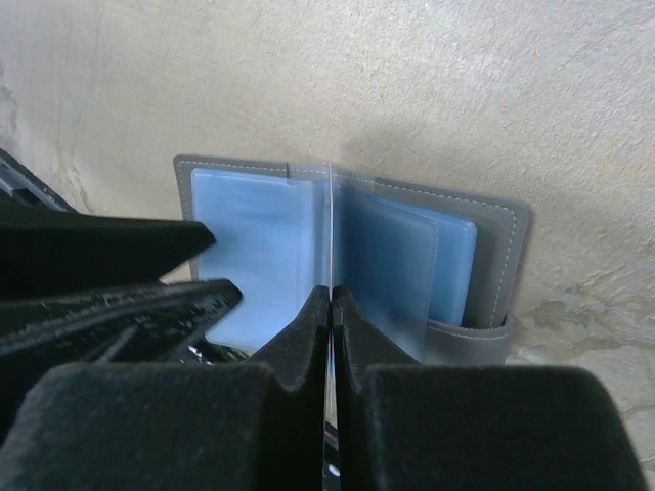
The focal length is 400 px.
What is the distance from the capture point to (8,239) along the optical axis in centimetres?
12.9

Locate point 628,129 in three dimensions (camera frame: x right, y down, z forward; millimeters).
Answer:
(85, -35, 114)

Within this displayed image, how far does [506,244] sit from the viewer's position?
139 mm

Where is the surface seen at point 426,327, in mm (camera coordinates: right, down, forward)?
(34, 28, 147)

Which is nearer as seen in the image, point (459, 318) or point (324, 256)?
point (459, 318)

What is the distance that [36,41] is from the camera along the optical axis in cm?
29.3

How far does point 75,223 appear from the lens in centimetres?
14.0

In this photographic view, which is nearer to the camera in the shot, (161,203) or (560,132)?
(560,132)

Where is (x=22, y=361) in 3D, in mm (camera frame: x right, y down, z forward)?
(-86, 30, 109)

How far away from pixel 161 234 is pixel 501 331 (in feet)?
0.437

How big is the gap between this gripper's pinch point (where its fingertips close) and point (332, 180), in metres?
0.052

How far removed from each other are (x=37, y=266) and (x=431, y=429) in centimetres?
15.5

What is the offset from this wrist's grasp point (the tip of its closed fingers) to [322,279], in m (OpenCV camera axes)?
(-0.004, -0.002, 0.040)

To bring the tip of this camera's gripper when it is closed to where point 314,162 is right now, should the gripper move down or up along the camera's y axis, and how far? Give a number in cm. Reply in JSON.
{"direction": "up", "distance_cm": 5.6}

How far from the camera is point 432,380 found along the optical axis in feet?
0.110

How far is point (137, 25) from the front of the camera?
223 mm

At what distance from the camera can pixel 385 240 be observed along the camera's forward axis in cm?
14.9

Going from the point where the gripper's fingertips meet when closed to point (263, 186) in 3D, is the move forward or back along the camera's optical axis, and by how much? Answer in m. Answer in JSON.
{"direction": "forward", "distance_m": 0.026}

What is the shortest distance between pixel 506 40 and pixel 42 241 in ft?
0.544

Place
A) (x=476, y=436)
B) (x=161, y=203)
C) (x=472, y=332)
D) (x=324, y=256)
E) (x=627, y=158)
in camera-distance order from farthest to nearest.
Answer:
(x=161, y=203) > (x=324, y=256) > (x=472, y=332) > (x=627, y=158) > (x=476, y=436)

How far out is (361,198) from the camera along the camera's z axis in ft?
0.530

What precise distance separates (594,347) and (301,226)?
0.121 meters

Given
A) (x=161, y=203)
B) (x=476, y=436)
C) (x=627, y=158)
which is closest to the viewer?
(x=476, y=436)

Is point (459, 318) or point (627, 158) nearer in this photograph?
point (627, 158)

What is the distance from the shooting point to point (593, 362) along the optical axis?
137mm

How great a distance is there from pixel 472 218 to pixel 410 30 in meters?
0.070

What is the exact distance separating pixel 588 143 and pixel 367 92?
79mm
